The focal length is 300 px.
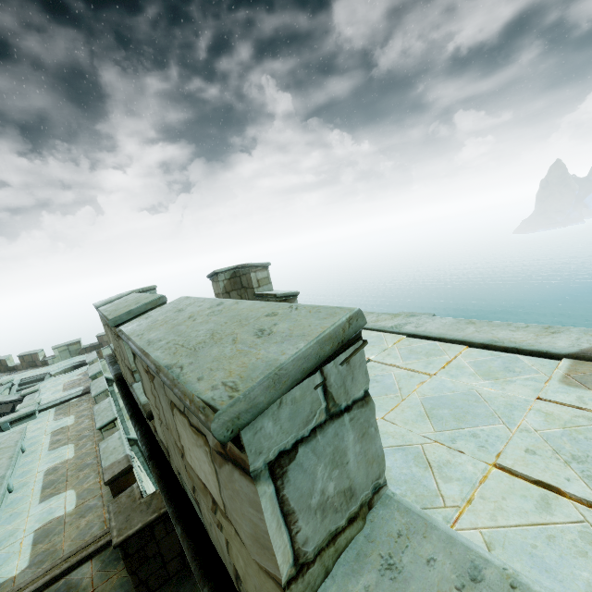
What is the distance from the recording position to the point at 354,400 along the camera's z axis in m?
1.12

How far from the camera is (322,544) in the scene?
3.40 ft

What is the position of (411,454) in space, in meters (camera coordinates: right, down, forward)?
(0.84, 1.15, 2.15)

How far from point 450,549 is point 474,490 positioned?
1048 mm

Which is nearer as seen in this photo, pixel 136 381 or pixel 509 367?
pixel 509 367

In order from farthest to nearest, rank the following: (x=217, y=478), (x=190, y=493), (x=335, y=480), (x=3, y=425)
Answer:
1. (x=3, y=425)
2. (x=190, y=493)
3. (x=217, y=478)
4. (x=335, y=480)

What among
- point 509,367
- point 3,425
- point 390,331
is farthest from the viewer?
point 3,425

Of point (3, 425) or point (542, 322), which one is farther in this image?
point (542, 322)

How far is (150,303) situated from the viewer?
11.3 feet

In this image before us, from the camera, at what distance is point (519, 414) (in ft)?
7.65

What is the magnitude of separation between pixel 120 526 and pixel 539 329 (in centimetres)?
805

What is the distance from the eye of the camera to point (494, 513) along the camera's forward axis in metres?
1.64

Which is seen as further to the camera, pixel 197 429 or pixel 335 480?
pixel 197 429

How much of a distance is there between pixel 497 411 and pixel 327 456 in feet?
6.92

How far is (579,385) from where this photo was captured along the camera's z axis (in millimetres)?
2490

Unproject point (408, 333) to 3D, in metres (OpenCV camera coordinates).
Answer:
(1.64, 0.55, 4.31)

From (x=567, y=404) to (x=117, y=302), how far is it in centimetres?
564

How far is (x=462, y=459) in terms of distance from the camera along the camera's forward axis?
2016mm

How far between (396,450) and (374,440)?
128cm

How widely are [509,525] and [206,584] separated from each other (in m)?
1.63

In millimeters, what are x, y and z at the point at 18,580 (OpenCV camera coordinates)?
(-6778, 6959, 7242)

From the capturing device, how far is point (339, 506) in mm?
1063

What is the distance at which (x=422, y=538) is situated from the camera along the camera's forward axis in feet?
3.41
